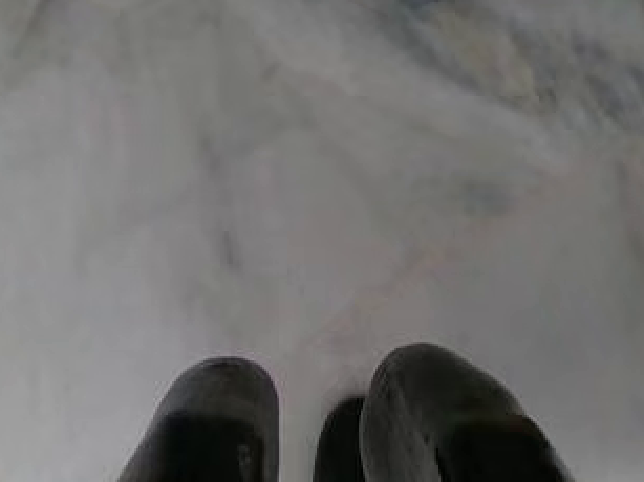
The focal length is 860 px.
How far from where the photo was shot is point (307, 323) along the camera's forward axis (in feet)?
2.25

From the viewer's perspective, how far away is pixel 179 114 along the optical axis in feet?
2.33

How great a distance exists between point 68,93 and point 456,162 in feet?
1.06

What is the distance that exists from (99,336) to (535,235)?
363 millimetres

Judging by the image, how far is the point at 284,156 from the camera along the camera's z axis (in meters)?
0.71

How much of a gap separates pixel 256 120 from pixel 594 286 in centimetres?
30.6

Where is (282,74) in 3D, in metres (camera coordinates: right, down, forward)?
(-0.034, -0.136, 0.724)

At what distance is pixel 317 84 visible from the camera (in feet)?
2.38

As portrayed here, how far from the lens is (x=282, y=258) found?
693 mm

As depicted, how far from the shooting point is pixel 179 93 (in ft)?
2.34

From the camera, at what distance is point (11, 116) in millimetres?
698

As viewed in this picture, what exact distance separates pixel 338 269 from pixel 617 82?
0.931 feet

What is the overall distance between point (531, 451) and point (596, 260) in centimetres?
67.1

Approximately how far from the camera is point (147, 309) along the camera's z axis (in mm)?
679

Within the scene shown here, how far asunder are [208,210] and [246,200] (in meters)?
0.03

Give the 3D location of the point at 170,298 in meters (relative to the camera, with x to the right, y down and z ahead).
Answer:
(-0.121, 0.047, 0.681)

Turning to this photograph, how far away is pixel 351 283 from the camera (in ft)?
2.28

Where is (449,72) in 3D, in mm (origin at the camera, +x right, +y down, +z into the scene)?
(105, -138, 737)
